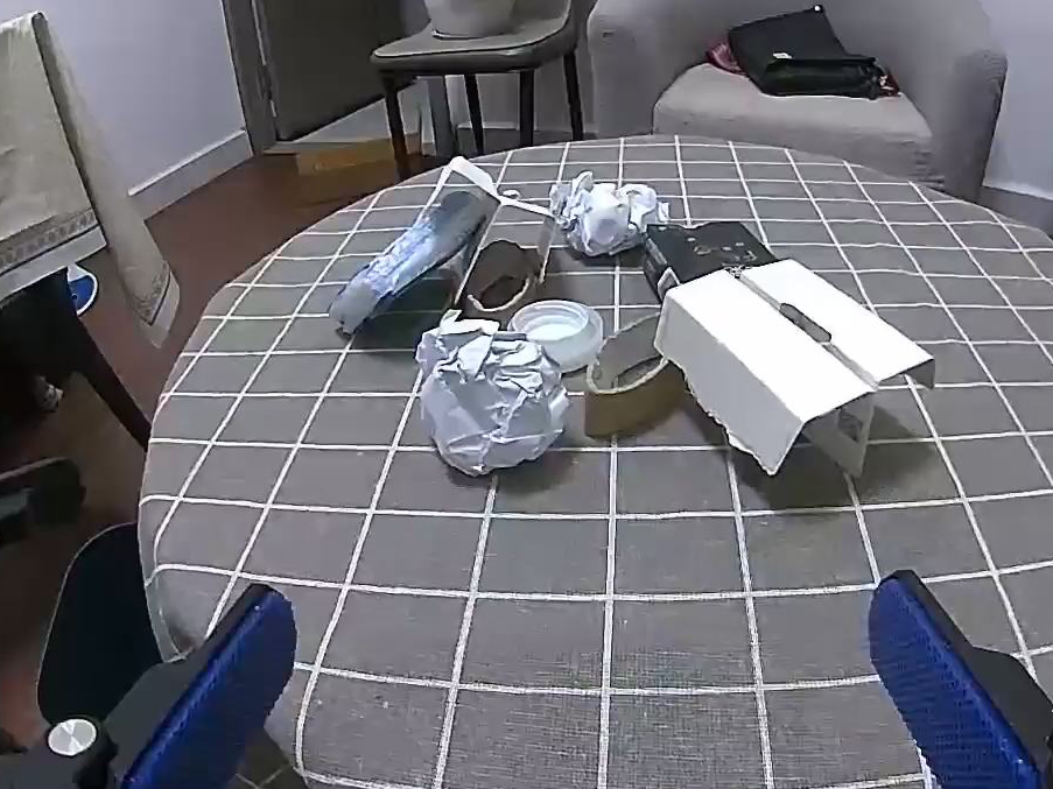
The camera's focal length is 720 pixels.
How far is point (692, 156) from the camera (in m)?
0.49
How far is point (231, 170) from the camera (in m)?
2.25
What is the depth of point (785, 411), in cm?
20.7
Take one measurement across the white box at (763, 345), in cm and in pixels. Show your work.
True size ≈ 8.1 cm
Edges: (685, 283), (869, 430)
Size in the image = √((869 − 685)² + (430 − 283)²) = 236 px
